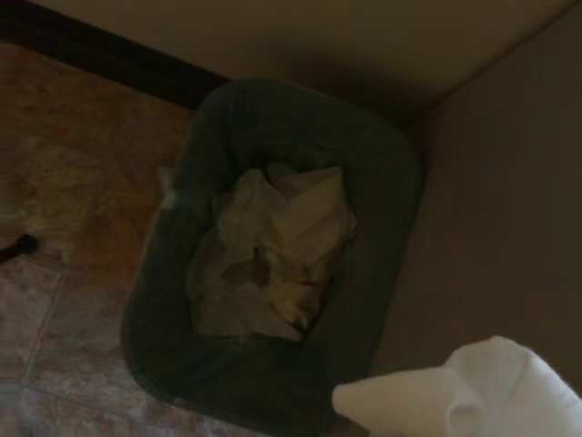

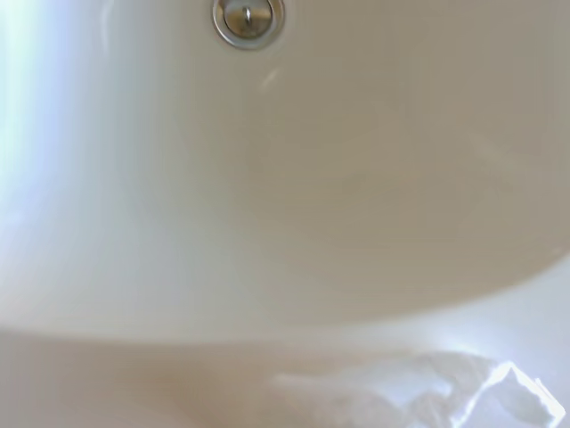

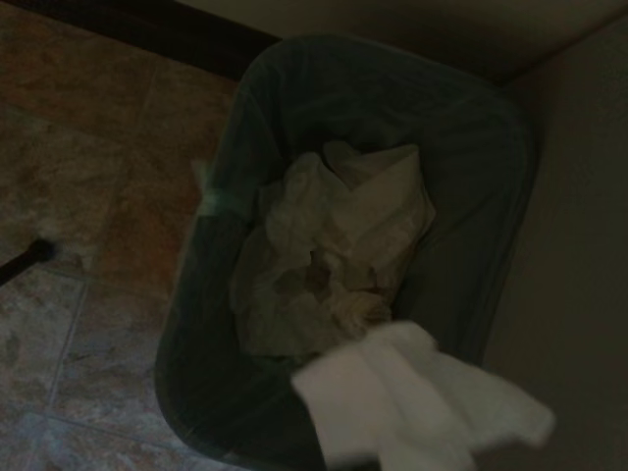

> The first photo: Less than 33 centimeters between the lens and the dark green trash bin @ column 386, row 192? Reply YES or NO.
NO
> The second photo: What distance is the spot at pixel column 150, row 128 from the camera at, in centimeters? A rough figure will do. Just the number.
41
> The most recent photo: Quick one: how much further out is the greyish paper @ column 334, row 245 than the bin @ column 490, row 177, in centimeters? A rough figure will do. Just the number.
13
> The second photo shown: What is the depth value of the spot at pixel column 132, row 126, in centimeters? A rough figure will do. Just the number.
41
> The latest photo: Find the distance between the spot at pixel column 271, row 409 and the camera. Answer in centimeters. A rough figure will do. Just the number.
57
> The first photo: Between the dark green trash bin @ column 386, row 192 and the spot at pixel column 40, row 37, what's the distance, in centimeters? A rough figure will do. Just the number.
70
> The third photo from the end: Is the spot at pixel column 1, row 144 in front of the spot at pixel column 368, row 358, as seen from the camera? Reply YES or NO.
NO
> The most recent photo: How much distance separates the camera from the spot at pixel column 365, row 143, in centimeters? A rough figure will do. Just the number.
70
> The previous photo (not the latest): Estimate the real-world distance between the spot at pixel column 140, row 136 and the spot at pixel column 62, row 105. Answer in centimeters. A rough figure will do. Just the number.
6
